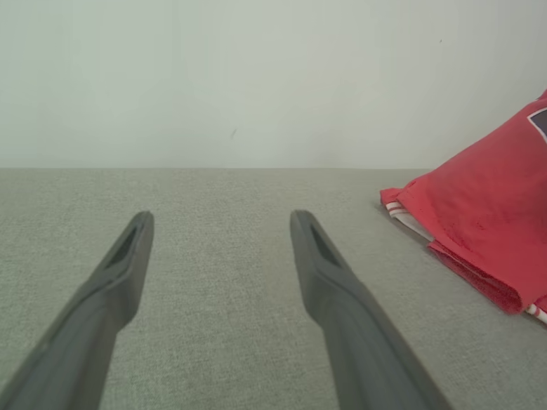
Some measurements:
I need to know which of the spot at (266, 71) and the spot at (437, 35) is farther from the camera.
A. the spot at (266, 71)
B. the spot at (437, 35)
Answer: B. the spot at (437, 35)
I need to know which of the spot at (62, 378) and the spot at (132, 249) is farther from the camera.
A. the spot at (132, 249)
B. the spot at (62, 378)
Answer: A. the spot at (132, 249)
I need to know which of the spot at (197, 193) and the spot at (357, 335) is farther from the camera.
A. the spot at (357, 335)
B. the spot at (197, 193)
Answer: B. the spot at (197, 193)
So how far is the spot at (357, 335) from the spot at (62, 378)?
A. 3.1 cm
B. 5.8 cm
Answer: B. 5.8 cm
Report the depth value at the spot at (352, 97).
A. 67.9 cm
B. 116.4 cm
C. 39.6 cm
Answer: A. 67.9 cm
